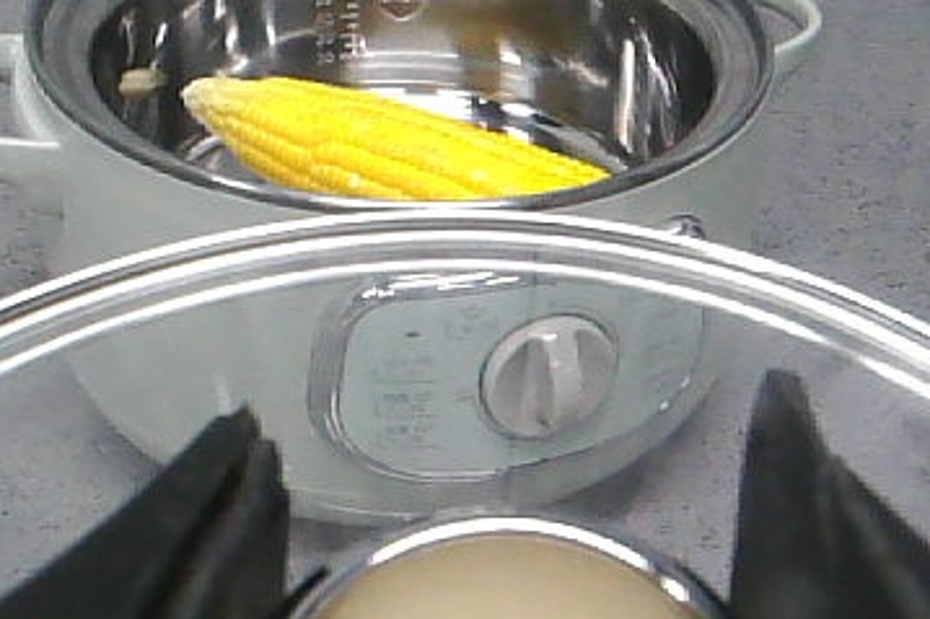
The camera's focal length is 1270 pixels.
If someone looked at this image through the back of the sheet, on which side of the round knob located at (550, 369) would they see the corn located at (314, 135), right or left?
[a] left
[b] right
[b]
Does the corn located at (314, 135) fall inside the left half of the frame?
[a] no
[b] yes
[b]
